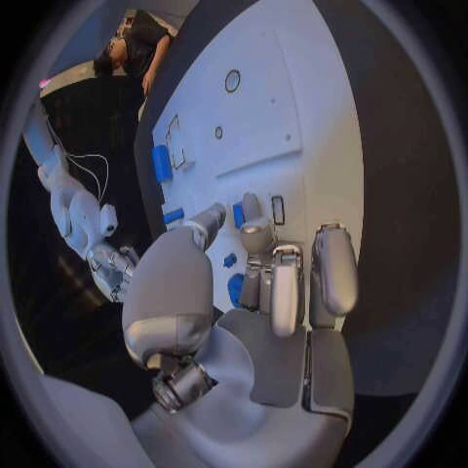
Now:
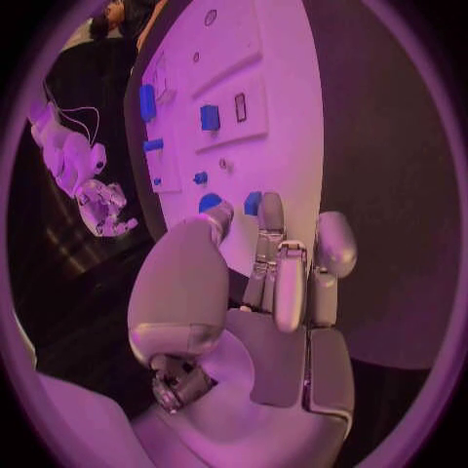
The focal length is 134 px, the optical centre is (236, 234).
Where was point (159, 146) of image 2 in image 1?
[179, 216]
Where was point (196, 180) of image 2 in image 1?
[226, 265]
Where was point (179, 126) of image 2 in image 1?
[202, 202]
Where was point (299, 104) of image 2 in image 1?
[341, 217]
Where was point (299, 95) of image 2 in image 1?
[342, 207]
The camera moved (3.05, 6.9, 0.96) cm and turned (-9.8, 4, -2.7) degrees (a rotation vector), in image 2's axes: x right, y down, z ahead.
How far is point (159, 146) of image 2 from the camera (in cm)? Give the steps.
In image 1: (179, 216)
Lens distortion: too large to triangulate
Depth by eye ≈ 21.6 cm
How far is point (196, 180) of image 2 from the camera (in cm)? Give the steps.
In image 1: (226, 265)
Lens distortion: too large to triangulate
Depth by eye ≈ 19.1 cm
